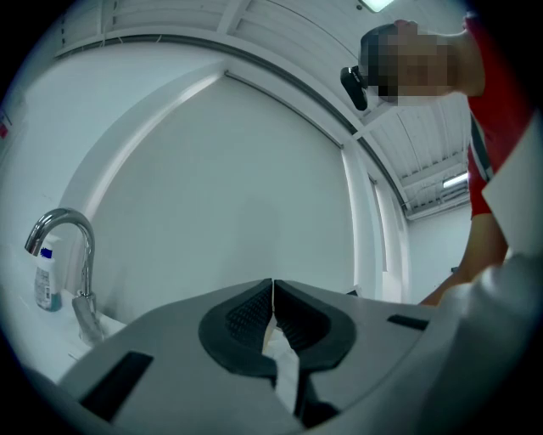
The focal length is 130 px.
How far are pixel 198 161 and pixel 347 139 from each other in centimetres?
158.0

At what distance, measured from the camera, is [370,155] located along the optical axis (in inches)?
58.02

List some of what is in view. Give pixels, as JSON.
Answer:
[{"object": "small bottle", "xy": [47, 276]}]

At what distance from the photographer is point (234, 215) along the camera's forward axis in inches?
20.51

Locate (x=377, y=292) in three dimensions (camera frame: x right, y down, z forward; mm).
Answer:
(785, 563, 704)

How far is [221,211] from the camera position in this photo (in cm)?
49.9

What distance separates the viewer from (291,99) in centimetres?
97.8

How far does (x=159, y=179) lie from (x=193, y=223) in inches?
9.12

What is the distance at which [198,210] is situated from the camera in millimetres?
453

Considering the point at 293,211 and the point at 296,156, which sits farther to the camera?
the point at 296,156

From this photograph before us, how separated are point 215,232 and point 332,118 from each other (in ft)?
4.986

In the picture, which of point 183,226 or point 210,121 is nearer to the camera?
point 183,226

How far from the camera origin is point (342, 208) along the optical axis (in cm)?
97.6

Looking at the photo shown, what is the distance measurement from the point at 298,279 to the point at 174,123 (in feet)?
3.303

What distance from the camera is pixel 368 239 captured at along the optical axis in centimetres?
86.5

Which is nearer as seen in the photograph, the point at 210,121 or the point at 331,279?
the point at 210,121

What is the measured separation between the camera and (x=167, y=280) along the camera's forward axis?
0.335m

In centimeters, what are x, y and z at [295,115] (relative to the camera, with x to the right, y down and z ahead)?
(23.2, -98.9, 105.4)
